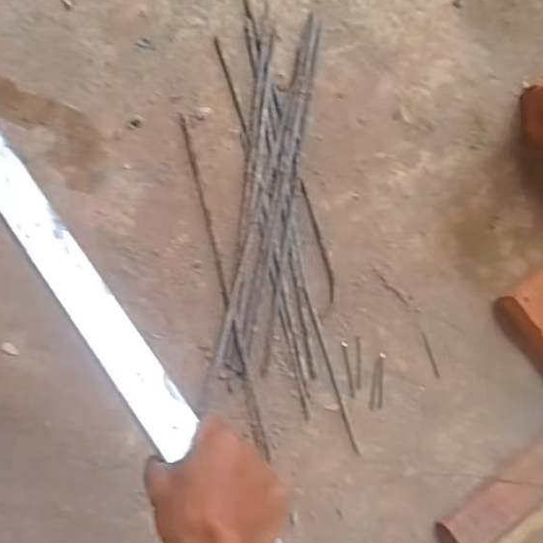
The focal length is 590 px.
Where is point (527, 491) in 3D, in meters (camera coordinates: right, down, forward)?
(0.363, 0.311, 0.849)

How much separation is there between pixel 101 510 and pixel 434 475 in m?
0.454

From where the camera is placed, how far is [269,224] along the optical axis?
86.1 centimetres

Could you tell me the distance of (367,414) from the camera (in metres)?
0.858

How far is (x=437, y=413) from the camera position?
881mm

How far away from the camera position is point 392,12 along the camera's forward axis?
95.4 cm

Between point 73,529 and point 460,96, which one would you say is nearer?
point 73,529

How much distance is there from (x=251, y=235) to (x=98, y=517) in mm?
427

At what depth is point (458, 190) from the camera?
0.916m

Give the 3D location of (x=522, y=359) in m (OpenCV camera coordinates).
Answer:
(0.370, 0.129, 0.881)

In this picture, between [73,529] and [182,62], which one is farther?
[182,62]

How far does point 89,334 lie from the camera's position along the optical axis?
471mm

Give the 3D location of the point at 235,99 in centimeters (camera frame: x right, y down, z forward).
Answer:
(-5.5, -26.0, 89.0)

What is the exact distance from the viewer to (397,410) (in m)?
0.865

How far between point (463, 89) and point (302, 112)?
26.9cm

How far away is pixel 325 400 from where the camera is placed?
0.851 m

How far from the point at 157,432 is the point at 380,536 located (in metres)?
0.513

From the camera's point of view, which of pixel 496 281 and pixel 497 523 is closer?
pixel 497 523

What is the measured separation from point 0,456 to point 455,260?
27.53 inches

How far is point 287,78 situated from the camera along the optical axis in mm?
896

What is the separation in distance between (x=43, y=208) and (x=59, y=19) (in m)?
0.501
